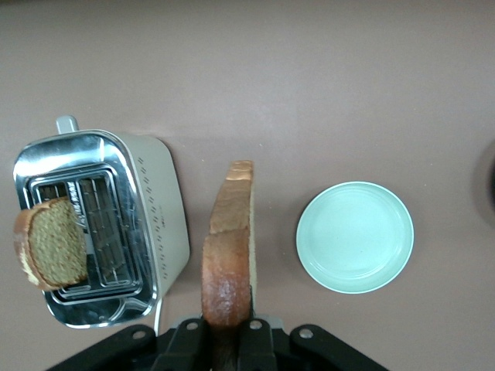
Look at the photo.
Q1. Tell me the width of the green plate in the real world. Report lengths in meters. A rough figure will do. Digits only.
A1. 0.20

Q2. Need to know the nearer one: the slice or the green plate.
A2. slice

